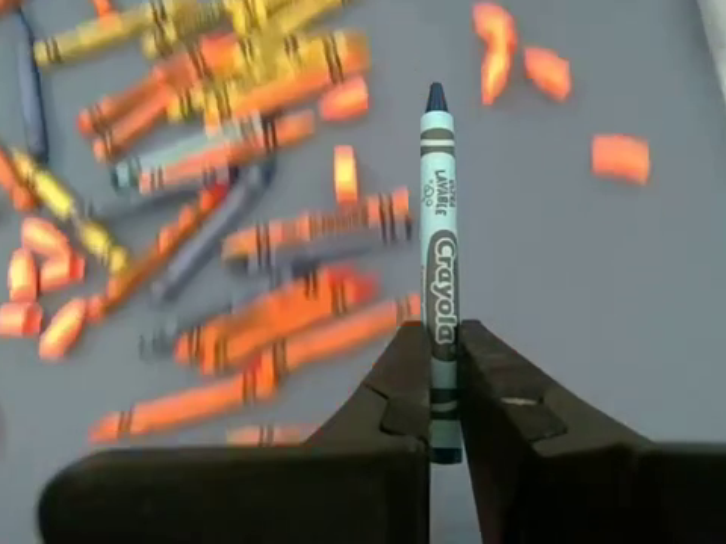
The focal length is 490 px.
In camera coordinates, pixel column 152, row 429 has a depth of 0.233 meters.
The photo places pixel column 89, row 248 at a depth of 0.254 meters.
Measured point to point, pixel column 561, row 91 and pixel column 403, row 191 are 0.092 meters apart.
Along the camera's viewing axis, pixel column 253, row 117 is 0.251 meters out.
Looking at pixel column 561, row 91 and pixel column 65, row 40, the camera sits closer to pixel column 561, row 91.
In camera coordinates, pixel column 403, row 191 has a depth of 0.238 meters.
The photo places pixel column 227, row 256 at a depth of 0.243 meters.
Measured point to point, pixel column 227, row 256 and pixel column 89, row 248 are 0.072 meters apart.
